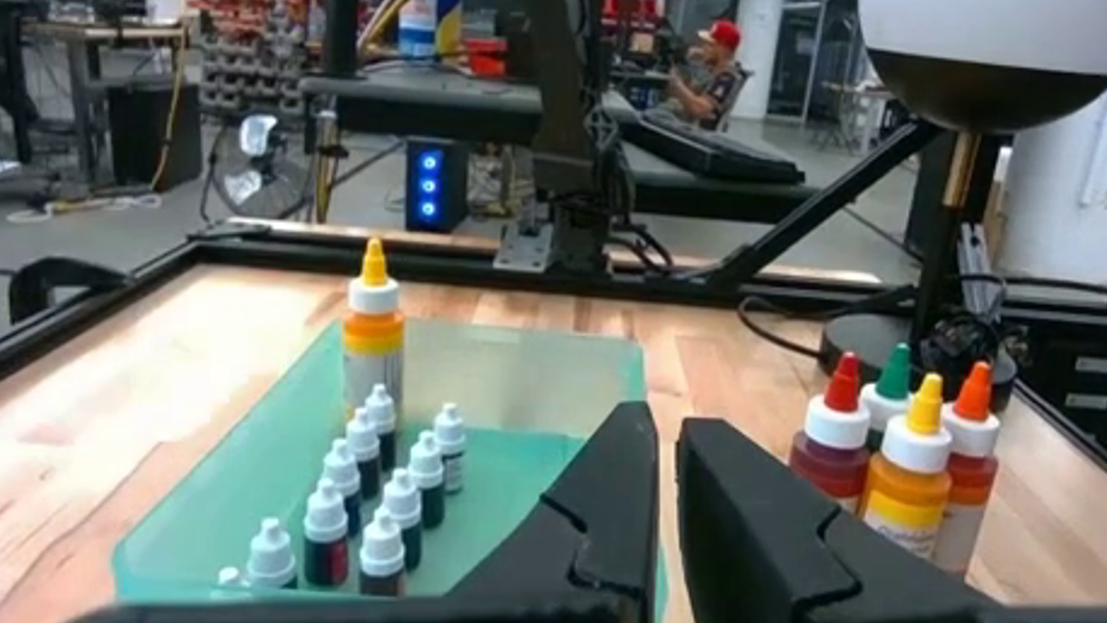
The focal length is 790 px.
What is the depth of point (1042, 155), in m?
3.525
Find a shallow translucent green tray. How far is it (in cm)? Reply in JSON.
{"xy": [535, 382], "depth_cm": 58.7}
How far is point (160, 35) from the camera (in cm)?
383.1
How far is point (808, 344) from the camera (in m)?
0.881
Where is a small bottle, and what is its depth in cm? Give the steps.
Position in the image: (905, 481)
Edge pixels: (881, 453), (946, 470)
Span in pixels = √((946 − 881)² + (470 − 453)²) = 67 px
Physical span ≈ 3.1 cm
Depth = focal length × physical span / span in pixels = 790 × 3.1 / 67 = 36.6 cm
